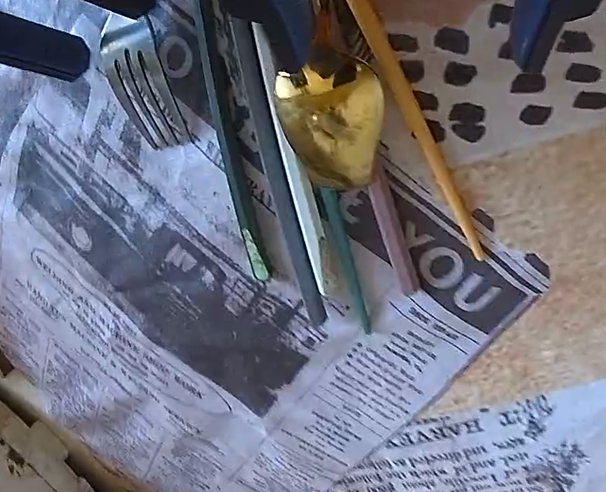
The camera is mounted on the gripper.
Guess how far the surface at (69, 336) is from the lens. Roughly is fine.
Roughly 0.26 m from the viewpoint.
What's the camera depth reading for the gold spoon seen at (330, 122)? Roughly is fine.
Around 0.15 m.
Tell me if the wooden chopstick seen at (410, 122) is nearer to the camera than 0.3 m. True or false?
true
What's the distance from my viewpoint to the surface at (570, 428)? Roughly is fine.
0.19 m, roughly.
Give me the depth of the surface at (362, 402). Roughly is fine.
About 0.21 m from the camera.
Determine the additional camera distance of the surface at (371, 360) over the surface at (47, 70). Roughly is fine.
0.05 m more distance.
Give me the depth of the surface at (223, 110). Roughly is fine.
Roughly 0.16 m.
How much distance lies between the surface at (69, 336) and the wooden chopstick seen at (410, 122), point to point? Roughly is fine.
Straight line: 0.23 m.
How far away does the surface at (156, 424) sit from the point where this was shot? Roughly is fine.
0.27 m from the camera.
